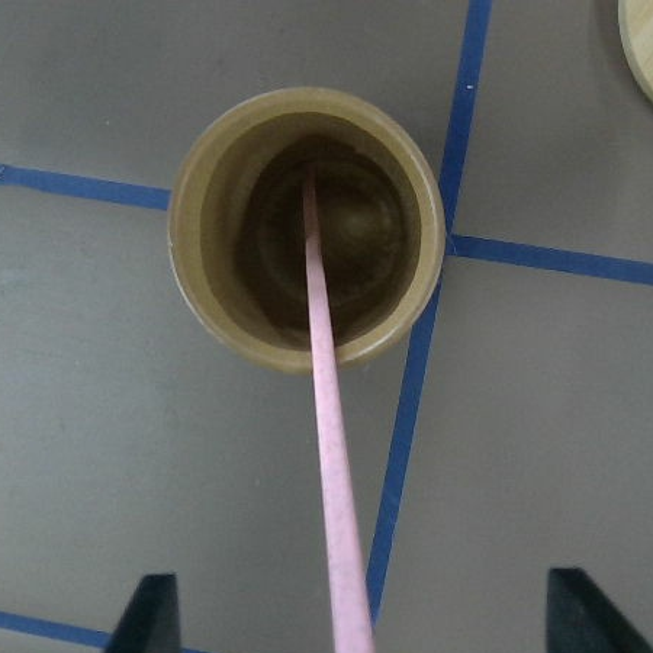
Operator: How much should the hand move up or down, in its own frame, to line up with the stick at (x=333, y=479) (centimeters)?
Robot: 2.5 up
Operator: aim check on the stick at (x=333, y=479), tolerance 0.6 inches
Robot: no
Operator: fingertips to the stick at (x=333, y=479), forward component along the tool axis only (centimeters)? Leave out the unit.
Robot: 0.6
